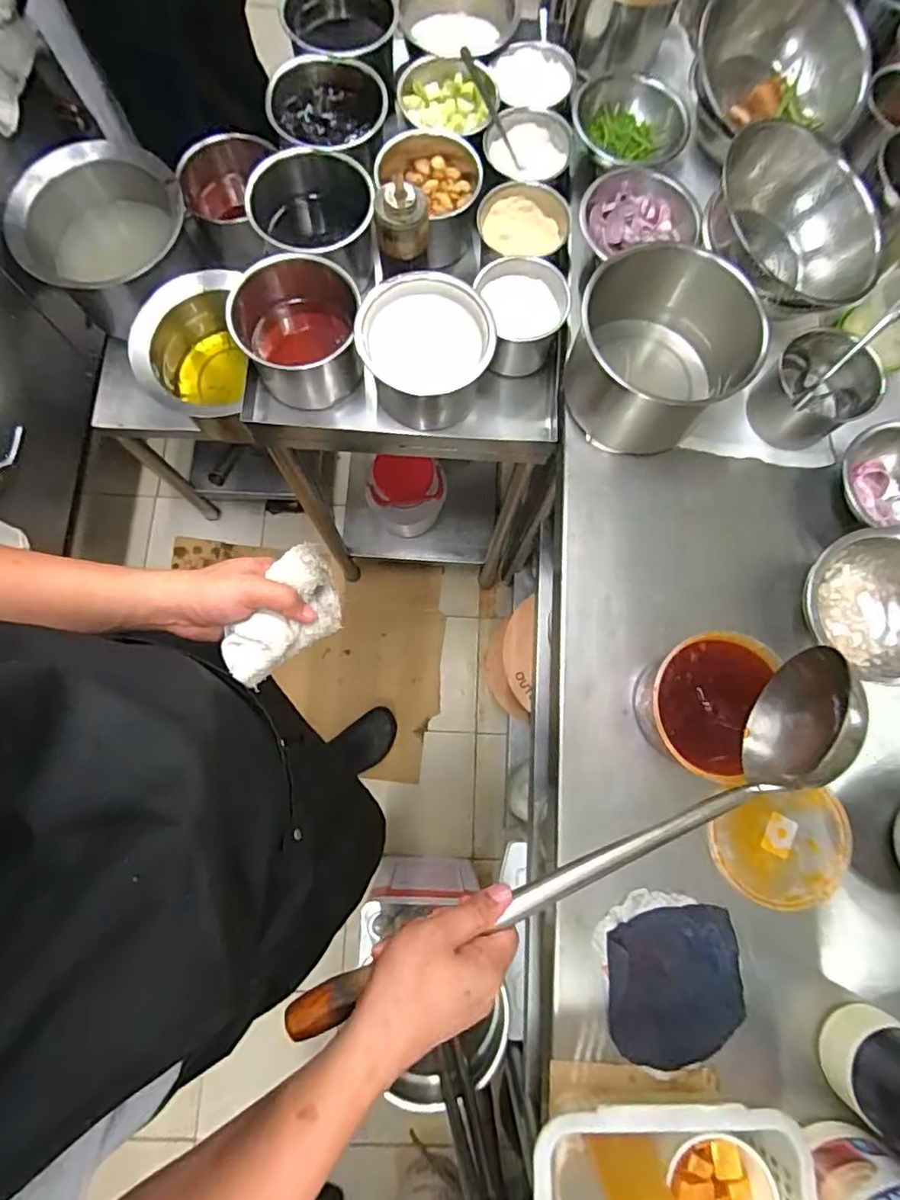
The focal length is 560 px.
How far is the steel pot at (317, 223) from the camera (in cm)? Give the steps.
Endpoints: (360, 166), (360, 292)
Physical span ≈ 16.4 cm
Span in pixels = 292 − 166 = 126 px
Distance = focal length × physical span / span in pixels = 560 × 16.4 / 126 = 72.9 cm
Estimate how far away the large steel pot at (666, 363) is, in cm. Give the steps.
Endpoints: (662, 242), (662, 453)
Physical span ≈ 23.4 cm
Span in pixels = 453 − 242 = 211 px
Distance = focal length × physical span / span in pixels = 560 × 23.4 / 211 = 62.1 cm
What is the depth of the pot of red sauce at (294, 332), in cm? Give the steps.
Endpoints: (296, 254), (296, 410)
Physical span ≈ 19.9 cm
Span in pixels = 410 − 254 = 156 px
Distance = focal length × physical span / span in pixels = 560 × 19.9 / 156 = 71.4 cm
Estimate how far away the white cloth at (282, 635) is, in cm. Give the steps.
Endpoints: (221, 656), (334, 576)
Physical span ≈ 12.3 cm
Span in pixels = √((334 − 221)² + (656 − 576)²) = 138 px
Distance = focal length × physical span / span in pixels = 560 × 12.3 / 138 = 49.9 cm
